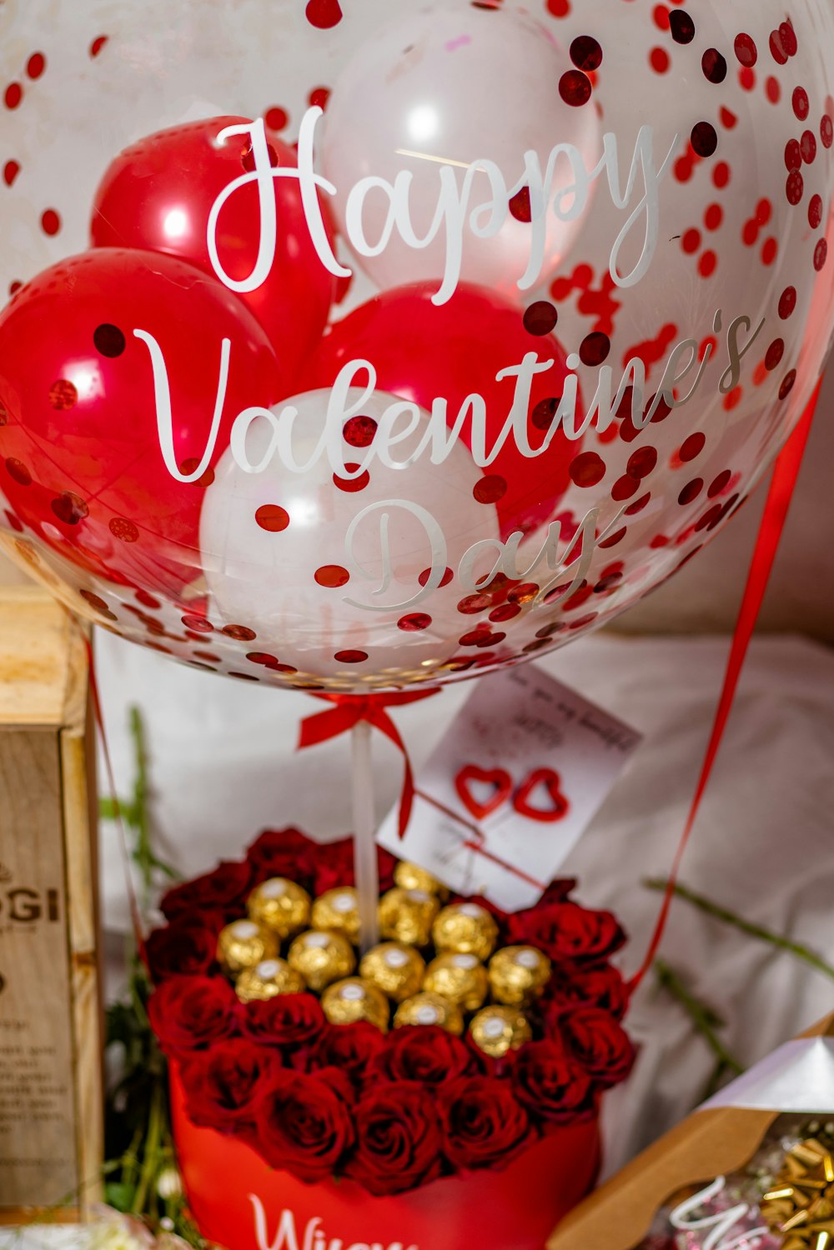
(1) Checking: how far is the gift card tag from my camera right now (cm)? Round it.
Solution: 111 centimetres
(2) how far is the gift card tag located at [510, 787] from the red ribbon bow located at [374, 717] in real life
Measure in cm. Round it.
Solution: 12 centimetres
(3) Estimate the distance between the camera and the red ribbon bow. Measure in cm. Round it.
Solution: 103 centimetres
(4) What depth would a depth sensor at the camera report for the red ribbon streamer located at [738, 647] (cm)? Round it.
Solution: 103 centimetres
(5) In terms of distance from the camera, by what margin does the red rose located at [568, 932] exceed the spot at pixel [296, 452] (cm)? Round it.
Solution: 32 centimetres
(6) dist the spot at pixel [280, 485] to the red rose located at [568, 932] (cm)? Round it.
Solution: 40 centimetres
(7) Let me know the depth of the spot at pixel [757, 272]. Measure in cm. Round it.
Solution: 81 centimetres
